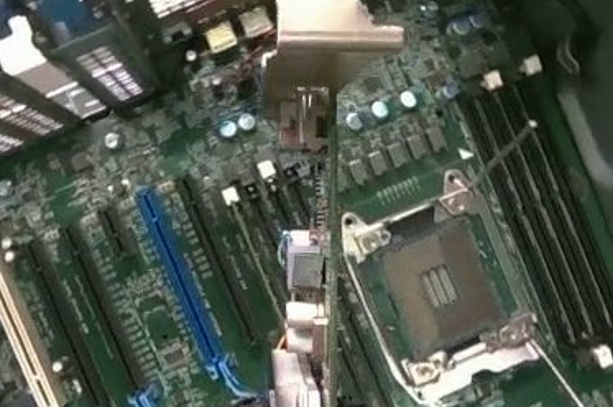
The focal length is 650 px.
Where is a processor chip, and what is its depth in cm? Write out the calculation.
Position in the image: (433, 269)
Edge pixels: (411, 217), (460, 342)
Size in the image = sqrt((460 - 411)^2 + (342 - 217)^2) = 134 px
Actual size ≈ 6.7 cm
Distance = focal length * actual size / size in the image = 650 * 6.7 / 134 = 32.5 cm
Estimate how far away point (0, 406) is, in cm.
31.9
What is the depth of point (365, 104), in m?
0.320
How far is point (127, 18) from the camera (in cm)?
24.2
